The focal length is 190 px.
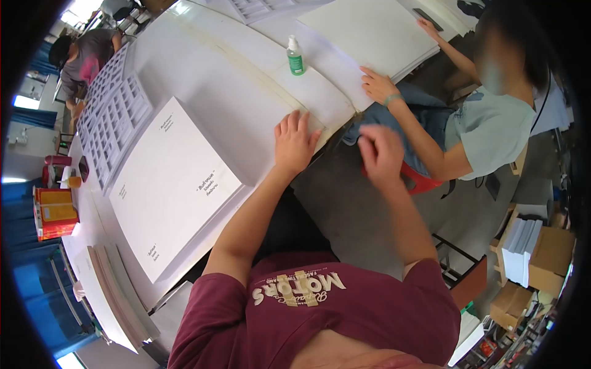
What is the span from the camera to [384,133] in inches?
11.25

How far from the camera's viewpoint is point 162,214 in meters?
0.392

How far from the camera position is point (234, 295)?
0.698 feet

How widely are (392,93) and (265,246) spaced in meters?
0.526

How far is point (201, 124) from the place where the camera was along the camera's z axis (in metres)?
0.465

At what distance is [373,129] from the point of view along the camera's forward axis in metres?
0.289

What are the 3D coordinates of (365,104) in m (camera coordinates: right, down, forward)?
(0.194, -0.231, 0.446)

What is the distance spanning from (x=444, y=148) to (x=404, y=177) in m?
0.510

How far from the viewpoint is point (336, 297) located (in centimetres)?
22.8

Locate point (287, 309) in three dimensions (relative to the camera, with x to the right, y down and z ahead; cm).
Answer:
(-0.7, 15.2, 20.6)

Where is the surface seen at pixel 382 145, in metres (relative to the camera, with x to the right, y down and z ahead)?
(0.150, -0.075, 0.289)

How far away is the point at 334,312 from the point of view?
0.637ft

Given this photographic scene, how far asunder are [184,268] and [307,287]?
0.417 meters

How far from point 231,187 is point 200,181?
0.264ft

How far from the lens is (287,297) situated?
0.771 feet

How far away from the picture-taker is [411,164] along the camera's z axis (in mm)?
635
